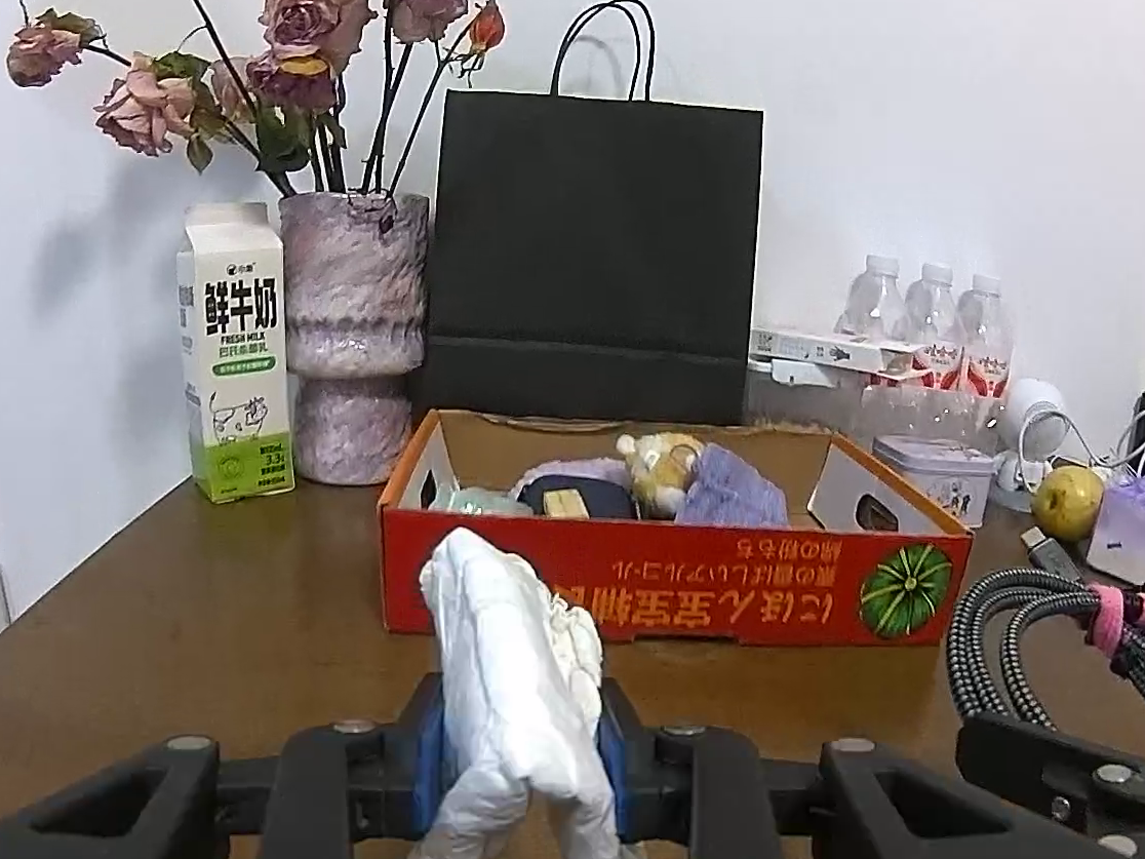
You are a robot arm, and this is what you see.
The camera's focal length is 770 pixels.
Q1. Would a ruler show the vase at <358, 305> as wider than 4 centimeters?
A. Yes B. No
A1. A

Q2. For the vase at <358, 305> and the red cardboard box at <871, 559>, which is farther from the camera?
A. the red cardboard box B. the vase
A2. B

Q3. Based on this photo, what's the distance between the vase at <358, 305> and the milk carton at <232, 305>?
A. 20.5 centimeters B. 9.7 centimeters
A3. B

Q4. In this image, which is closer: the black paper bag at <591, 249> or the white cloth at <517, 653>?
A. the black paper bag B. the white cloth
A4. B

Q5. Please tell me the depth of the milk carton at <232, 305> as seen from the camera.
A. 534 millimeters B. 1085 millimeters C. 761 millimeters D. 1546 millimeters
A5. A

